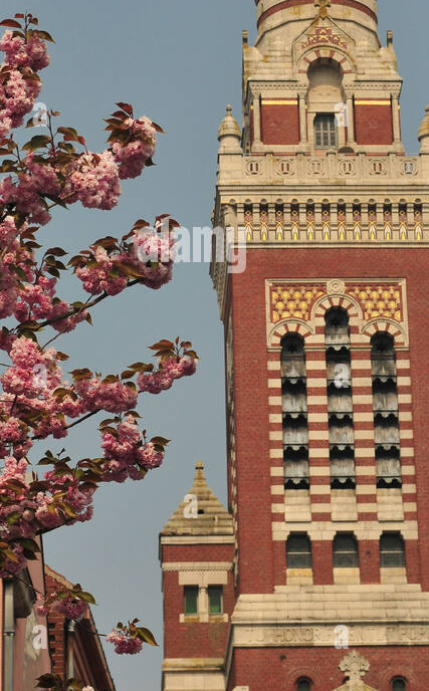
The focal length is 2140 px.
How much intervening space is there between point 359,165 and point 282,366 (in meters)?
7.51

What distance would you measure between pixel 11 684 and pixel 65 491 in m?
14.1

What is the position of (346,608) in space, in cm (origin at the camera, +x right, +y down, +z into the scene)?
(416, 830, 6777)

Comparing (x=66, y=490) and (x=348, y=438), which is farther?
(x=348, y=438)

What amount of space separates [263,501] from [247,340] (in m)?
5.43

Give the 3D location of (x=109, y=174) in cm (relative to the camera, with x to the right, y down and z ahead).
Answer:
(-73, -118, 1473)

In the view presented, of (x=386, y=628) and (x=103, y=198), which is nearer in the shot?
(x=103, y=198)

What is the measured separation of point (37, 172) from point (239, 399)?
55.9 meters

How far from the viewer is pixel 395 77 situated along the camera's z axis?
247 feet

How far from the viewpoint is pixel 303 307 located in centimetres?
7109

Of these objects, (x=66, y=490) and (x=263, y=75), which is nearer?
(x=66, y=490)

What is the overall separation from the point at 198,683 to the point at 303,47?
22973 millimetres

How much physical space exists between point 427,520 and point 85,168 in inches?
2182

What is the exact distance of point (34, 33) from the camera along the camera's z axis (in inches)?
587

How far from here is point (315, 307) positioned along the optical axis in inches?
2799

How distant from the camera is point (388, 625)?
67.5 m

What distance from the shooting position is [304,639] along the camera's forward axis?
6747 cm

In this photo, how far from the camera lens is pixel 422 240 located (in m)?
71.6

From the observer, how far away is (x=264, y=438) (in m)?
69.8

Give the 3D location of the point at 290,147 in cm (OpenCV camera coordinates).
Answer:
(266, -691, 7426)

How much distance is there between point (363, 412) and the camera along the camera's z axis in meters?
69.9
